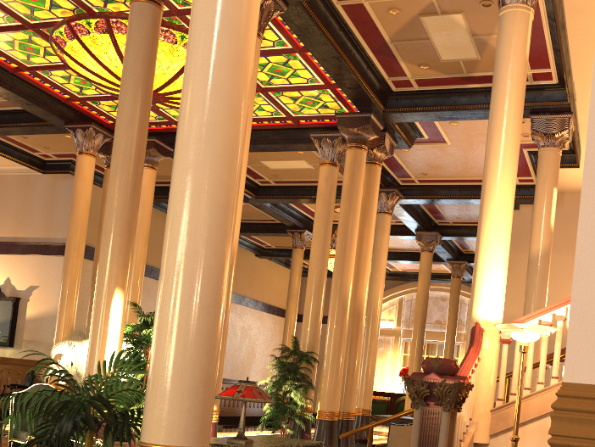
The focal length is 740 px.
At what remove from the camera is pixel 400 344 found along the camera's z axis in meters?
29.0

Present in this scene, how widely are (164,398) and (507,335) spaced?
4.57 metres

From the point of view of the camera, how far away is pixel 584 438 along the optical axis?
1583 millimetres

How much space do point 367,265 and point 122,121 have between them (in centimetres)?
581

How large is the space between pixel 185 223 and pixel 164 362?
2.30ft

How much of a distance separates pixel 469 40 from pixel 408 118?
235 cm

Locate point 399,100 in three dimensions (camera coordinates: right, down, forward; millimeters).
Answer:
(1661, -1976, 12549)

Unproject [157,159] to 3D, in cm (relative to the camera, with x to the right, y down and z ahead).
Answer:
(-280, -123, 1564)

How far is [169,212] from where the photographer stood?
12.8 feet

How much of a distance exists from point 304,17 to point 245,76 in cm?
616

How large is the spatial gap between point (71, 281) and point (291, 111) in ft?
17.2

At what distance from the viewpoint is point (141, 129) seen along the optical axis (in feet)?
28.4

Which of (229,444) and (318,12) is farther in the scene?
(318,12)

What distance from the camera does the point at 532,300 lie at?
11237 millimetres

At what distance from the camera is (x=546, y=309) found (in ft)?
23.6

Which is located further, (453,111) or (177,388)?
(453,111)

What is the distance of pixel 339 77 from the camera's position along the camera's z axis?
11.5 meters

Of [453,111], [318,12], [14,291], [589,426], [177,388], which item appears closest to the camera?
[589,426]

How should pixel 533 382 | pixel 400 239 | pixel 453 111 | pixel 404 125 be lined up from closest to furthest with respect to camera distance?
pixel 533 382, pixel 453 111, pixel 404 125, pixel 400 239

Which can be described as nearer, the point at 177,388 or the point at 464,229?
the point at 177,388

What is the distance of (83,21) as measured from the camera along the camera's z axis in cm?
1134

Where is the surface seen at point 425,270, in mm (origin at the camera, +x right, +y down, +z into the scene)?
(3573, 1290, 20352)

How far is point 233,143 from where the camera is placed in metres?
3.97
